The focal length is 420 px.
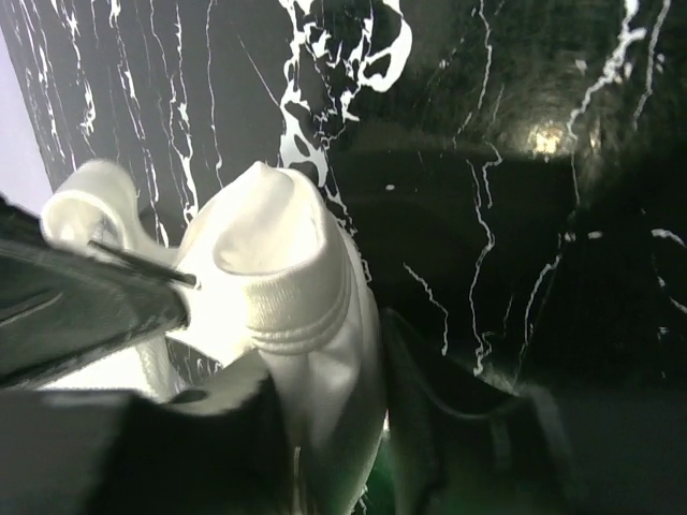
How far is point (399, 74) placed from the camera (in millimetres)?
116

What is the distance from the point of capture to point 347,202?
148 millimetres

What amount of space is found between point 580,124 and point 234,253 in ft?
0.30

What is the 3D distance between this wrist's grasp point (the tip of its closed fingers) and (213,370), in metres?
0.20

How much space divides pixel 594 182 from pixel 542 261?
0.02 meters

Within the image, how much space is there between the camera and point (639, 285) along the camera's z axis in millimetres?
91

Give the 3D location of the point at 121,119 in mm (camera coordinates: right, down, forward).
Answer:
(-151, -95, 278)

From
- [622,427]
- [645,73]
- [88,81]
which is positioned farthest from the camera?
[88,81]

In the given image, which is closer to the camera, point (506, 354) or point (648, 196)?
point (648, 196)

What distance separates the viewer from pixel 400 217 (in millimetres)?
133

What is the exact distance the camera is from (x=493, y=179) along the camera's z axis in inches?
4.21

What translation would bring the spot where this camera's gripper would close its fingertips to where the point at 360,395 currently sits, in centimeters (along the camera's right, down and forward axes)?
(0.5, 1.6, -3.6)

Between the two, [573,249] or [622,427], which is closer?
[622,427]

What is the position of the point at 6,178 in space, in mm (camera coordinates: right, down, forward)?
(-422, -103, 515)

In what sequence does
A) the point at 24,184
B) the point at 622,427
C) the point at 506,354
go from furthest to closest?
the point at 24,184 > the point at 506,354 > the point at 622,427

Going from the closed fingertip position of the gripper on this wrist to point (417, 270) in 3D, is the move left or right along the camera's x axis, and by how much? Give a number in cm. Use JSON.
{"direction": "right", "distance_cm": 2.4}

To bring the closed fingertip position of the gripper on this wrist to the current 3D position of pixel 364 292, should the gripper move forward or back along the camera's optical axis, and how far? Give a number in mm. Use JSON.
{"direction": "back", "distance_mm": 19}

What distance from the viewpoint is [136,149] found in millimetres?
276

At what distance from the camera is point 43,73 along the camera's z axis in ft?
1.25

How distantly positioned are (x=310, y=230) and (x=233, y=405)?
0.199 ft

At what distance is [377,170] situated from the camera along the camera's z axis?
0.13 meters

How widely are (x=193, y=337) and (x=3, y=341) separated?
0.05 m

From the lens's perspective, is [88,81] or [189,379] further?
[189,379]

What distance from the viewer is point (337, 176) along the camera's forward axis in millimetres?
148

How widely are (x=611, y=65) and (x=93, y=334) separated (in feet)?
0.47

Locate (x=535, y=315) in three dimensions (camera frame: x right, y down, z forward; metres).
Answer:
(0.050, 0.014, 0.111)

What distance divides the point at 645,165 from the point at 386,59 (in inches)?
2.78
